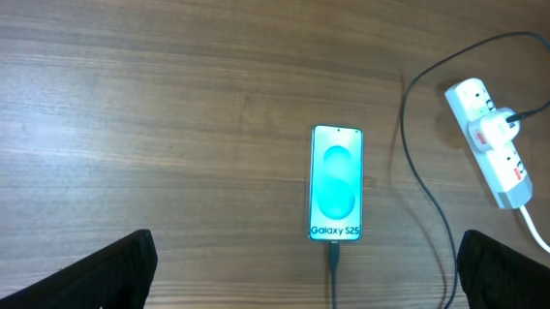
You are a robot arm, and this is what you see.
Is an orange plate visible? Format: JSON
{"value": false}
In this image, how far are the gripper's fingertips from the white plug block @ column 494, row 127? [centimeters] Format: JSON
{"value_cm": 43.3}
